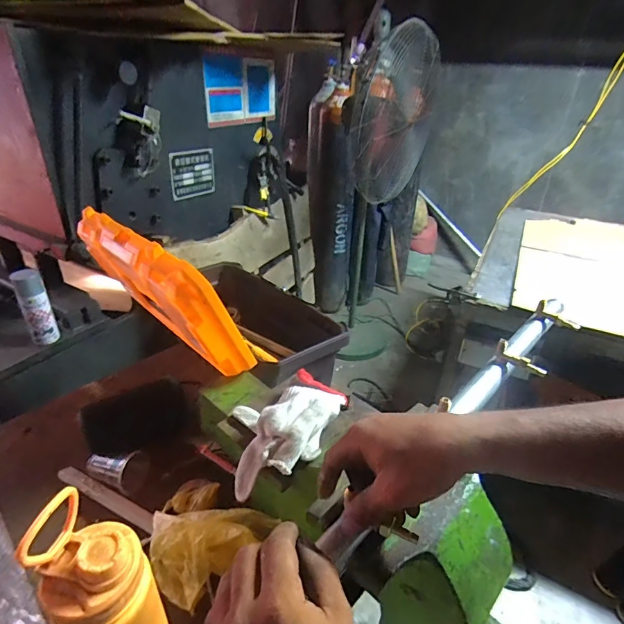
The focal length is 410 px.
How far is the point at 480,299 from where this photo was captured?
4.200 ft

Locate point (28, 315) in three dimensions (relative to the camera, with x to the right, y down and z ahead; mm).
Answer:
(-724, 8, 1045)

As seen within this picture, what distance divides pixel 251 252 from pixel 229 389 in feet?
3.861

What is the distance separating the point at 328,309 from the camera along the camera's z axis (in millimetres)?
2515

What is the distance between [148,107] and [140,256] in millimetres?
677

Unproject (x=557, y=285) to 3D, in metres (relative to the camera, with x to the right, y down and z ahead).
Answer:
(1.007, -0.110, 1.680)

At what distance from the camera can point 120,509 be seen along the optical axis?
1.957 ft

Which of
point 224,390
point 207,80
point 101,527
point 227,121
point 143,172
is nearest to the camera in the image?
point 101,527

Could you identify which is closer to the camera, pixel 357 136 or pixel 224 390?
pixel 224 390

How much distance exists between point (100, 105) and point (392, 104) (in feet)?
3.417

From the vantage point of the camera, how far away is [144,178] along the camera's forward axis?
45.72 inches

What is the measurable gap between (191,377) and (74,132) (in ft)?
2.160

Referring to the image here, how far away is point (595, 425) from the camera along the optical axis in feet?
0.996

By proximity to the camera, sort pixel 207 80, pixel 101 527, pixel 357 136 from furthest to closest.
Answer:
pixel 357 136
pixel 207 80
pixel 101 527

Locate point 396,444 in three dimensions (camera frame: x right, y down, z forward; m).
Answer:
(0.064, 0.100, 0.310)

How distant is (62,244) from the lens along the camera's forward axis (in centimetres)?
106.1

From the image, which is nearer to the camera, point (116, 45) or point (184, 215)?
point (116, 45)

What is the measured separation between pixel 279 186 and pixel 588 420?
1.576m

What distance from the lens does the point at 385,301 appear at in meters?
2.693

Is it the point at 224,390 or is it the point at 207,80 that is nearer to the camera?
the point at 224,390

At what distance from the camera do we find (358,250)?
96.10 inches

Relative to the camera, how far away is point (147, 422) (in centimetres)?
68.8

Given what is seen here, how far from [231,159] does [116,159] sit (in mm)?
475
